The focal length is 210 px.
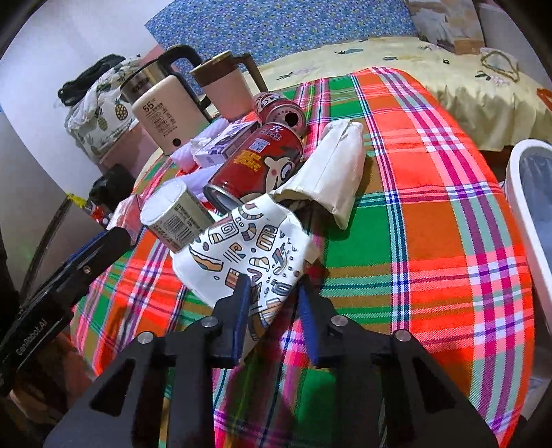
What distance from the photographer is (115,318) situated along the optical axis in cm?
17.3

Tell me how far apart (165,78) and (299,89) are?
28.5cm

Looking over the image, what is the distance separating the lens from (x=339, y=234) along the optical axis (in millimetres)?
137

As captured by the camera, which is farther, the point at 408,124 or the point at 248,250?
the point at 408,124

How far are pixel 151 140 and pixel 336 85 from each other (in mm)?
983

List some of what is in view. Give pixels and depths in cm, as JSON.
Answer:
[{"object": "plaid tablecloth", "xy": [432, 241], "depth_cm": 10.4}, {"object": "folded cream paper bag", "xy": [331, 172], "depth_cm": 12.2}]

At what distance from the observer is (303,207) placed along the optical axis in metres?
0.16

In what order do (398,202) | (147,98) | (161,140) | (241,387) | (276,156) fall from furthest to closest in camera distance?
(161,140) > (147,98) > (276,156) > (398,202) > (241,387)

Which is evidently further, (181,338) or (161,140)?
(161,140)

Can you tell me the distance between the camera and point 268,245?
0.402 feet

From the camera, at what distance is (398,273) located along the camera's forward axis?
0.342ft

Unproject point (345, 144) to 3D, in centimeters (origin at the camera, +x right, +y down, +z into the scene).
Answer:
(4.7, -5.4, 13.2)

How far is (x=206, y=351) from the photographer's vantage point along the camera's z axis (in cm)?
6.1

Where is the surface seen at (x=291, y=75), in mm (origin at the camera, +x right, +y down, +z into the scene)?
(69, -635, 742)

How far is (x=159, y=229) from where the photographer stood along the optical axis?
13.3 centimetres

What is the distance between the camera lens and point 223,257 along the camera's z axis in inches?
4.93

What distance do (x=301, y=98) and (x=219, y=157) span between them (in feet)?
0.67

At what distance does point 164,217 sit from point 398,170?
0.18 meters
